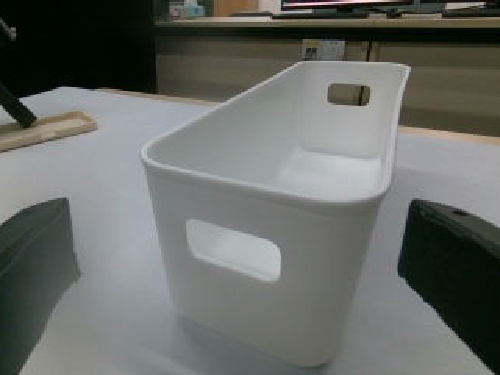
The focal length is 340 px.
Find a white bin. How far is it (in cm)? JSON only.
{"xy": [241, 203], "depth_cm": 12.1}
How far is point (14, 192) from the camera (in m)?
0.325
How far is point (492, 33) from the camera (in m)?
0.881
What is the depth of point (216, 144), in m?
0.208
